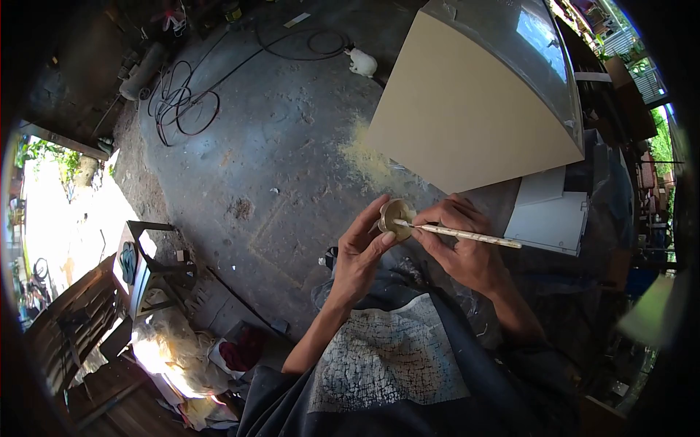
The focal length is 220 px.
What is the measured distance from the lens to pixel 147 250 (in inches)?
56.57

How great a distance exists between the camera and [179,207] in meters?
1.300

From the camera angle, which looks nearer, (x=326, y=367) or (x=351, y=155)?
(x=326, y=367)

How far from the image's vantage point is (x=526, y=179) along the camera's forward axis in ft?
4.344

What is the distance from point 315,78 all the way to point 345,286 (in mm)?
1631

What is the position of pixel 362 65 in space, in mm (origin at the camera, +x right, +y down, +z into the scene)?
(90, -1154, 1355)

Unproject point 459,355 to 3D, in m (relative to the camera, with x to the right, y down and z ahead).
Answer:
(0.144, 0.175, 0.230)

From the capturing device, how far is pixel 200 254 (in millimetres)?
1322

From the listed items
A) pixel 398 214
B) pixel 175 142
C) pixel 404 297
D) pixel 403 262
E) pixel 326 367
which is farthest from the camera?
pixel 175 142

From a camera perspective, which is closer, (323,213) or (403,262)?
(403,262)

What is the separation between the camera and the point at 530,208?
127.0cm

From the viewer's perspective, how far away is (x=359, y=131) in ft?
4.624

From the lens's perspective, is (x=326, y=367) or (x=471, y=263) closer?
(x=471, y=263)

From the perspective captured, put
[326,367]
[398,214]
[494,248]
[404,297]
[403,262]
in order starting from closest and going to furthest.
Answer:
[494,248] < [326,367] < [398,214] < [404,297] < [403,262]

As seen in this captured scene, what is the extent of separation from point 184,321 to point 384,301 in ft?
5.518

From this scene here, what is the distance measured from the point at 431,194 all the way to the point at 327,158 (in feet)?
2.361

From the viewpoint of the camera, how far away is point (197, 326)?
1.249m

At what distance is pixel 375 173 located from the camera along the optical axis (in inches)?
55.60

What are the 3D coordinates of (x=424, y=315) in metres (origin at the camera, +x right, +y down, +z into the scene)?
(0.122, 0.154, 0.332)

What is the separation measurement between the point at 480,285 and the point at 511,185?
6.085 ft

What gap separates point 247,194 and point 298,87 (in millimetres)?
868

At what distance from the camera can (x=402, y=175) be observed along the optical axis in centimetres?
141.8

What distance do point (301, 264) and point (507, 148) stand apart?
204.8cm
